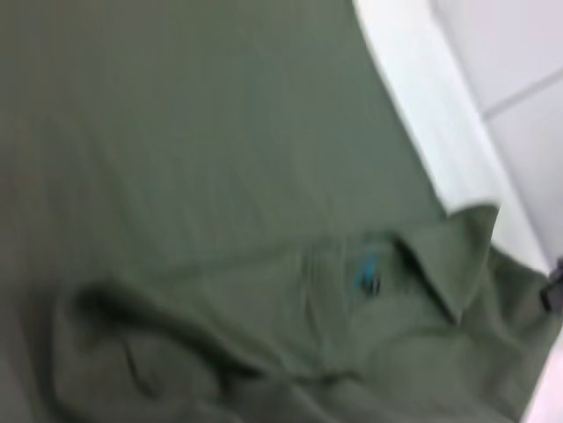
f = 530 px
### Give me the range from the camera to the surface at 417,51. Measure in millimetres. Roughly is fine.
730

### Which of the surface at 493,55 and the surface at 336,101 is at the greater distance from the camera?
surface at 493,55

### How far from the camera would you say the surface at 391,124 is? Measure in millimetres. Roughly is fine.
571

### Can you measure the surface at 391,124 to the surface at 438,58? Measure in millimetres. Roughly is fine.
290

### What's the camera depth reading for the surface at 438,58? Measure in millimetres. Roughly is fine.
799

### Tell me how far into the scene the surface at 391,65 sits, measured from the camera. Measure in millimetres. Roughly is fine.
631

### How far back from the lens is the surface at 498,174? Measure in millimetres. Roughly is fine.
805

